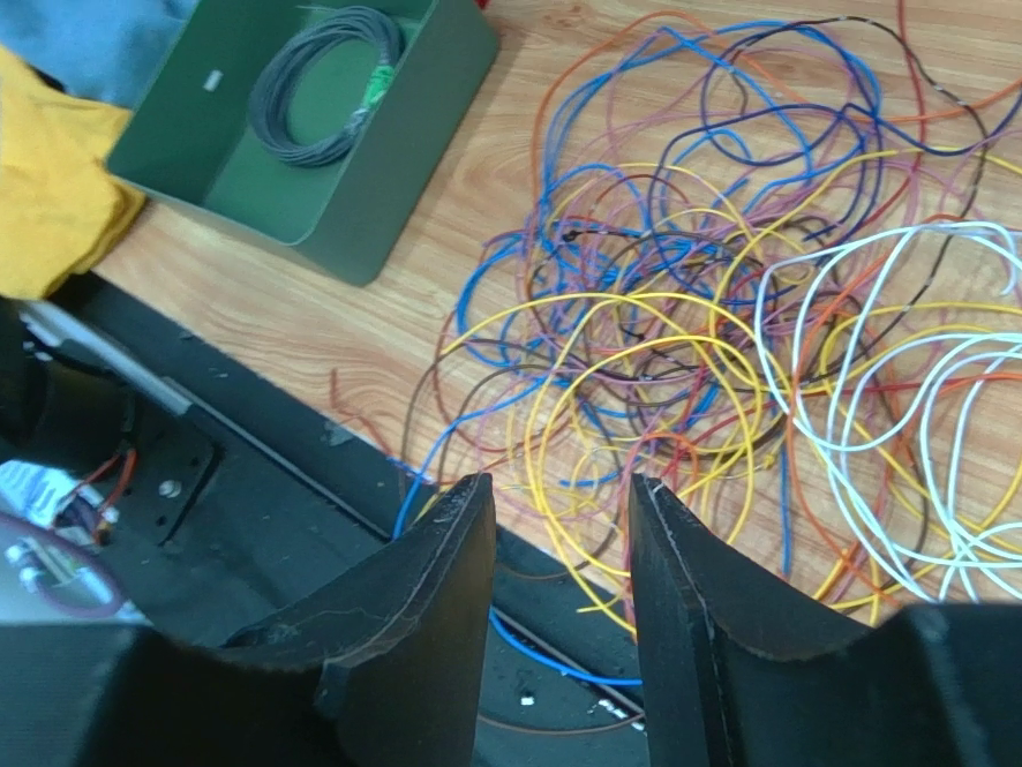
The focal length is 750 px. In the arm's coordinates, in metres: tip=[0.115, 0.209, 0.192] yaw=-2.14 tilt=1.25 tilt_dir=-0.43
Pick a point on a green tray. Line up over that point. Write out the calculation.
Green tray: pixel (325, 215)
Going straight down, the gripper lands at: (735, 587)
Offset right in the picture ~ -0.186 m
Offset up in the picture ~ 0.194 m
Picture right, in the arm's axes = (cos(yaw), sin(yaw)) = (cos(-2.14), sin(-2.14)) = (-0.539, -0.842)
Picture up, in the arm's axes = (-sin(yaw), cos(yaw)) = (0.842, -0.539)
Move = offset right * picture right + offset up * picture up = -0.186 * (-0.539, -0.842) + 0.194 * (0.842, -0.539) = (0.264, 0.052) m
New position = tip + move = (0.115, 0.209) + (0.264, 0.052) = (0.379, 0.261) m
Distance to move = sqrt(0.264**2 + 0.052**2) = 0.269 m
Lined up to begin with (within 0.02 m)? 0.269 >= 0.02, so no
